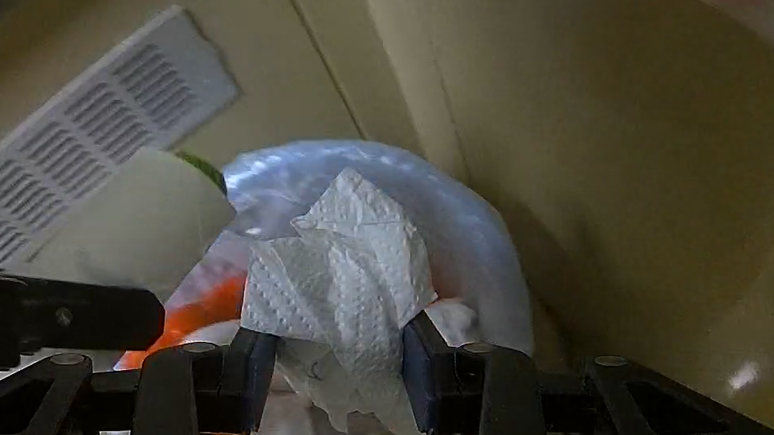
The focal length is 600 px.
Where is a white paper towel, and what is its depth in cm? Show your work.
Position in the image: (340, 290)
Edges: (244, 300), (422, 308)
Span in pixels = √((422 - 244)² + (308 - 300)²) = 178 px
Physical span ≈ 3.8 cm
Distance from the camera = focal length · physical span / span in pixels = 600 · 3.8 / 178 = 12.8 cm
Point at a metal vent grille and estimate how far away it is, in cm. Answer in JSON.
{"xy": [161, 84], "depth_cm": 34.9}
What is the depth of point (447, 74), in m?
0.341
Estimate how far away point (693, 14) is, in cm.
13.0
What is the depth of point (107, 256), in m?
0.173
